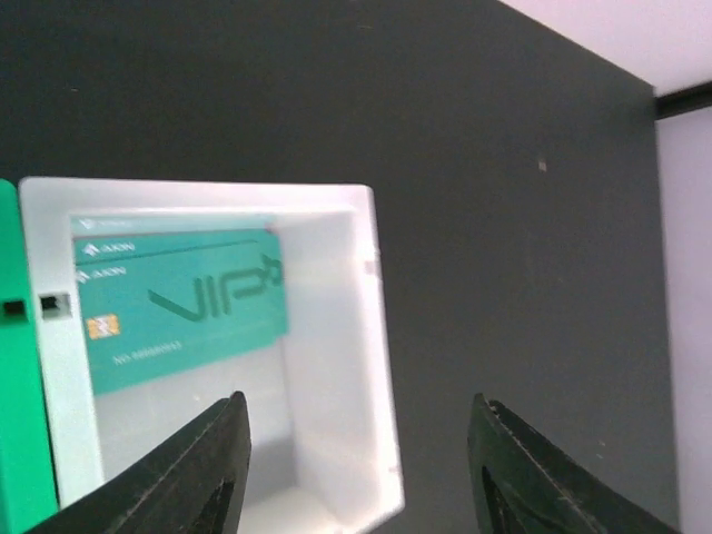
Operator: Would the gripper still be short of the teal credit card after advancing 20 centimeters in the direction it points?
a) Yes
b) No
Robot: b
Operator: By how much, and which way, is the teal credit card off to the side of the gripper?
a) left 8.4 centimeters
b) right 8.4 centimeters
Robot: a
